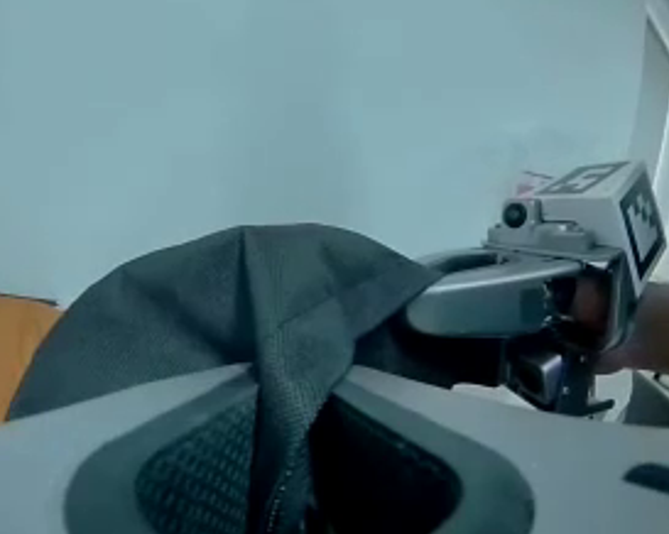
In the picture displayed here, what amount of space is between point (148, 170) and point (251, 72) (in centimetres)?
28.8

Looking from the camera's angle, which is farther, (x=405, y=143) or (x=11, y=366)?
(x=405, y=143)

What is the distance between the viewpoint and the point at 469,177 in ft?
3.487

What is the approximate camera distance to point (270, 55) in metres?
0.659

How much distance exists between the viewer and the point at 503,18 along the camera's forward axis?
3.009 ft

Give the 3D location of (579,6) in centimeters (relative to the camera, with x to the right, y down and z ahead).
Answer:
(98.6, -93.7, 108.0)

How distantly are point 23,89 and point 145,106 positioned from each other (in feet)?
0.777

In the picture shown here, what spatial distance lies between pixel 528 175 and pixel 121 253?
3.823 ft

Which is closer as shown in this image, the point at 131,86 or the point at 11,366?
the point at 11,366

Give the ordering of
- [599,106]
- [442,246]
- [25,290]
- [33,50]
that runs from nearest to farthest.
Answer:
[33,50], [25,290], [442,246], [599,106]

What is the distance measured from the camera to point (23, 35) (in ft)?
1.415

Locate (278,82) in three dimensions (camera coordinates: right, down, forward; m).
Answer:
(-0.112, -0.381, 0.689)

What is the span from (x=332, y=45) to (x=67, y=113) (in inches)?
22.38

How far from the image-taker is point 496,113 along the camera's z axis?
40.49 inches

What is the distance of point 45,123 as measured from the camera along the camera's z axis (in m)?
0.515

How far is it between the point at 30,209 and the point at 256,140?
0.477m

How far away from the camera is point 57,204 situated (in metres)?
0.582

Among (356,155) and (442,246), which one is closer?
(356,155)

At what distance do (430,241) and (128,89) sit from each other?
870mm

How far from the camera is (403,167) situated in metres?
0.928

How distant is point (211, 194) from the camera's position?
2.360 feet

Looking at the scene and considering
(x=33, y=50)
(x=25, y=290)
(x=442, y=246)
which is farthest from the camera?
(x=442, y=246)

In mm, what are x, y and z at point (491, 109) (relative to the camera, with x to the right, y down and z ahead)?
(483, -455, 1011)
